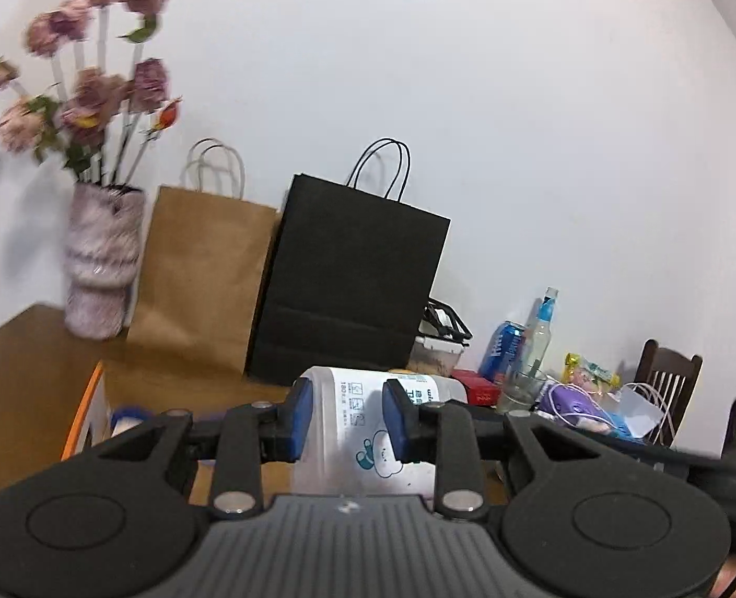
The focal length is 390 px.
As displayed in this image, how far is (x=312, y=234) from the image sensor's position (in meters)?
0.56

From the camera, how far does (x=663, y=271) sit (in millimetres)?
945

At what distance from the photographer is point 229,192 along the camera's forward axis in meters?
0.61

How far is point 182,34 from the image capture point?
50.3 cm

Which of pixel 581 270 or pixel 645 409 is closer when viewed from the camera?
pixel 645 409

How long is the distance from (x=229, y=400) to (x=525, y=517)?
420 millimetres

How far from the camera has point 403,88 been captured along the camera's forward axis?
63.2cm

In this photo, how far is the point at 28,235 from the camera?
0.52 m

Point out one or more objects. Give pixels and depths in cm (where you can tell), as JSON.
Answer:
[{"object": "glass", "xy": [518, 388]}, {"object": "brown paper bag", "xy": [200, 272], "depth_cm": 56.9}, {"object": "black paper bag", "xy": [346, 278], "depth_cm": 59.0}, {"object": "red cardboard box", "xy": [83, 420], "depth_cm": 26.0}]

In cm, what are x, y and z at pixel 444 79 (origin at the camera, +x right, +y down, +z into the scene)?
(14.9, -41.4, 64.5)

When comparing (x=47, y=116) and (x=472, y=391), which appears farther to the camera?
(x=472, y=391)

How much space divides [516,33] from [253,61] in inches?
21.70

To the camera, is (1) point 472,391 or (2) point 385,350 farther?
(1) point 472,391

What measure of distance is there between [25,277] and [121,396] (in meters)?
0.45

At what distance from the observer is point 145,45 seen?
49.0 cm

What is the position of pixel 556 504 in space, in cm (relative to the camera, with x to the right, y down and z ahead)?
(3.3, 3.6, 5.6)

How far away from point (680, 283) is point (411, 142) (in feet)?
3.42

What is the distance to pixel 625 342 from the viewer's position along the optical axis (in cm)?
97.0
